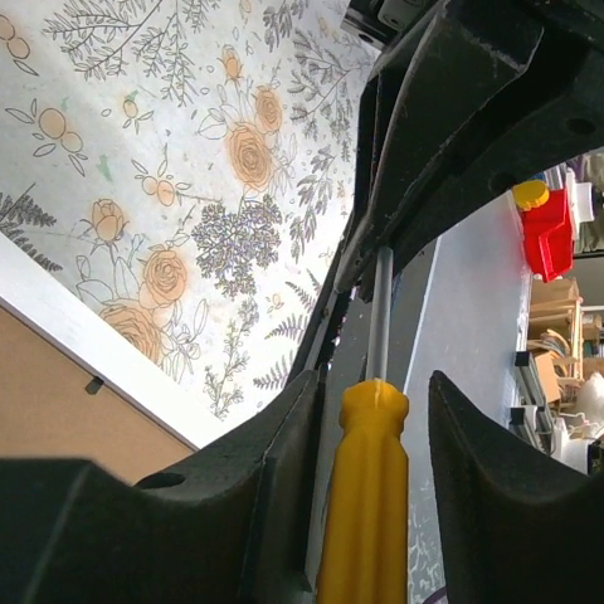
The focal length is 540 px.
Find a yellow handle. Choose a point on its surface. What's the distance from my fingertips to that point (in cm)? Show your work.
Where the fingertips would meet: pixel (375, 376), depth ≈ 14.9 cm
Yellow handle: pixel (364, 544), depth ≈ 9.9 cm
Forward = object depth - fingertip depth = 9.9 - 14.9 = -5.0 cm
Right of the fingertips ≈ -0.1 cm
Down from the fingertips ≈ 2.5 cm
Distance = √(forward² + right² + down²) = √((-5.0)² + (-0.1)² + 2.5²) = 5.6 cm
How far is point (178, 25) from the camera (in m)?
0.289
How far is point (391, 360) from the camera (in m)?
0.497
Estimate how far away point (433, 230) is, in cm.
17.9
